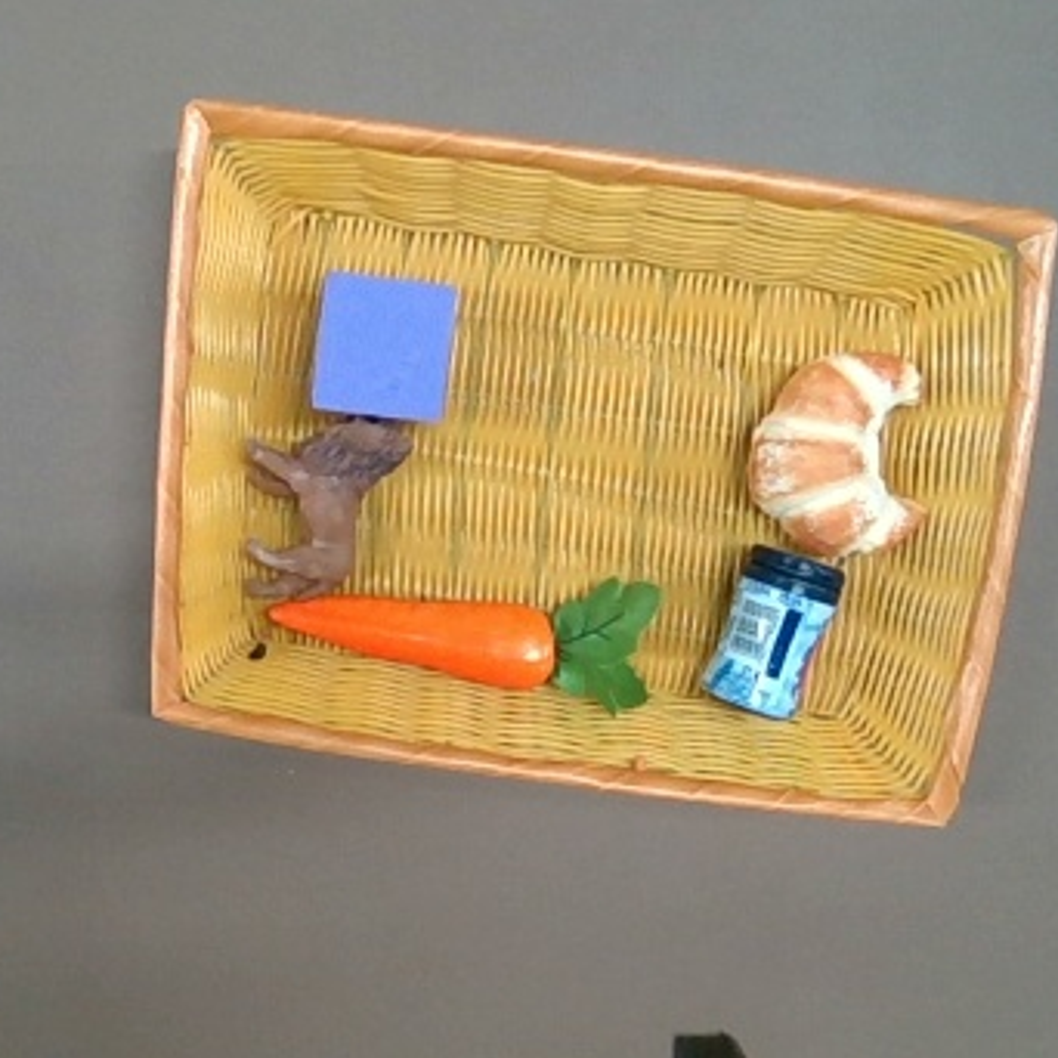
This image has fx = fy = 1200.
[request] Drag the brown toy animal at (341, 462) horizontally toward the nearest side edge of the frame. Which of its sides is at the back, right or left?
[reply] Right
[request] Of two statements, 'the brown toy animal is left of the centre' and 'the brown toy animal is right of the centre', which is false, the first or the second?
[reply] The second
